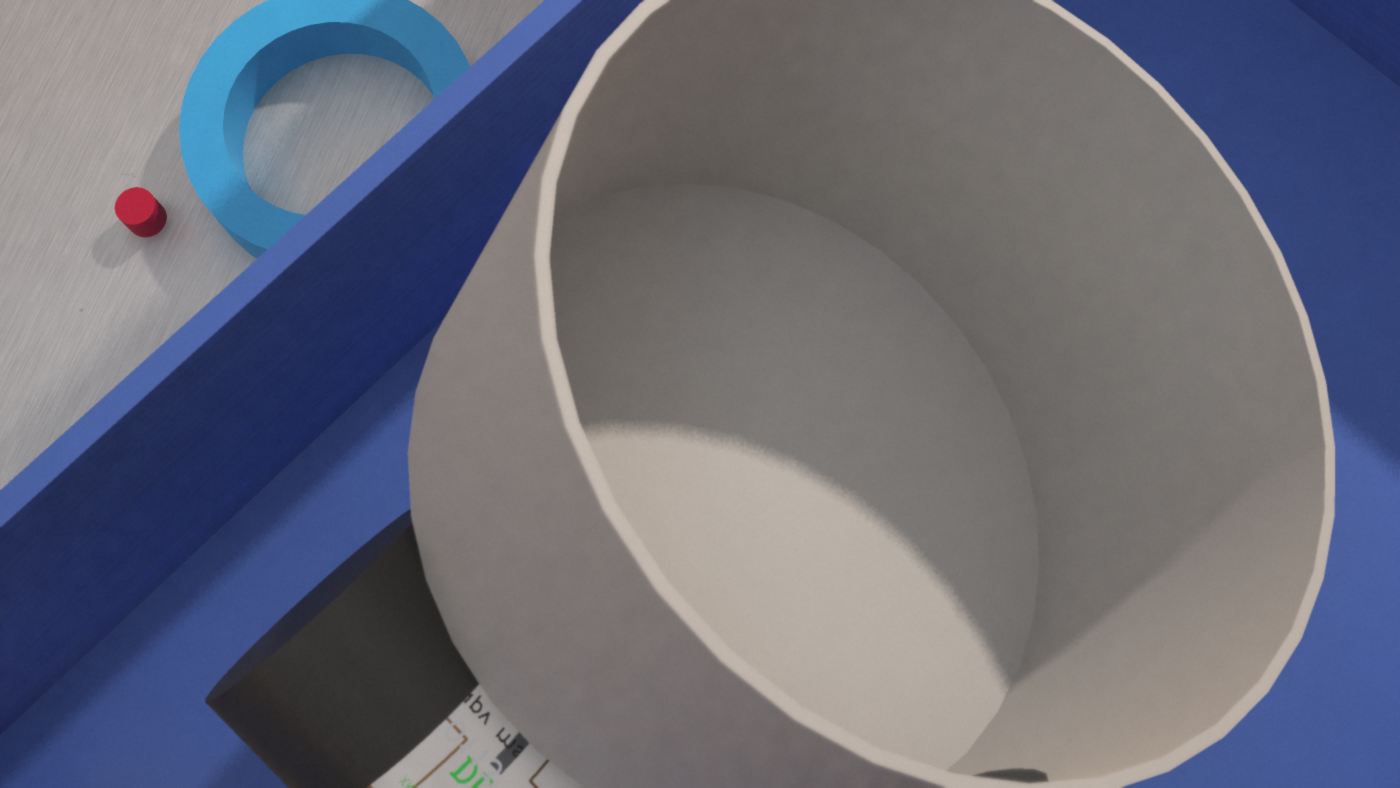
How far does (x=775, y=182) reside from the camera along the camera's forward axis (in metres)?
0.455

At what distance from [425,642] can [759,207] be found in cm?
16.9

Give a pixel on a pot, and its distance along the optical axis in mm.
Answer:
[873, 413], 448 mm

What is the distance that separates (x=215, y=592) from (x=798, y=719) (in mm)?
304

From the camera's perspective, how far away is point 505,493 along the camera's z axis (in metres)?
0.316

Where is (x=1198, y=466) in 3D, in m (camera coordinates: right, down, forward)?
(0.131, 0.019, 0.398)

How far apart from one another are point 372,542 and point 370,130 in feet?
0.673

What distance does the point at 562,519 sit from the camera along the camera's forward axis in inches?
11.61

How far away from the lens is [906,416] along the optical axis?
453mm

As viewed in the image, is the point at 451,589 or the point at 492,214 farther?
the point at 492,214

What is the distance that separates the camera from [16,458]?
536 mm

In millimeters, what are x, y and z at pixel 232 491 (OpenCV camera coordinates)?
(-157, 33, 511)

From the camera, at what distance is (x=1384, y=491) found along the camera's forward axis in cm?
52.6

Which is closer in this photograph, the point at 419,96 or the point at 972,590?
the point at 972,590

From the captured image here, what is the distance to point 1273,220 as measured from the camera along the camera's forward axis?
21.76 inches

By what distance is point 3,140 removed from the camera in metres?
0.569

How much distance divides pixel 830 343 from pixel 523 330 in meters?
0.171

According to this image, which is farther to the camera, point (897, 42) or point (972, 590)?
point (972, 590)
